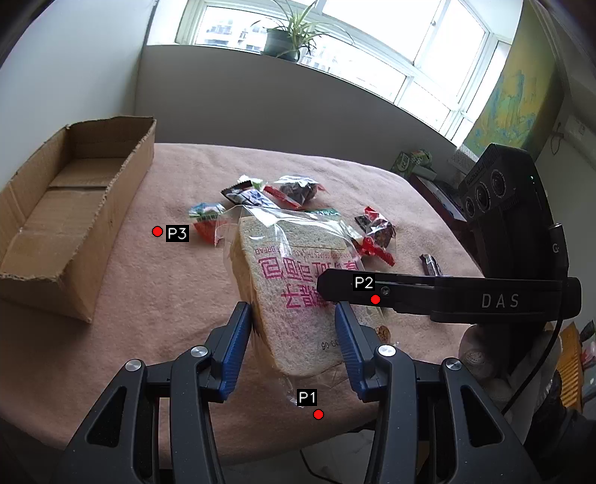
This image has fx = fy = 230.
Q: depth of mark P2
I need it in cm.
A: Mark P2 sits about 11 cm away.
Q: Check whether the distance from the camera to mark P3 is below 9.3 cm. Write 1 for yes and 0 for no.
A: 0
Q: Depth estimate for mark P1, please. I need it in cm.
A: Roughly 13 cm from the viewpoint.
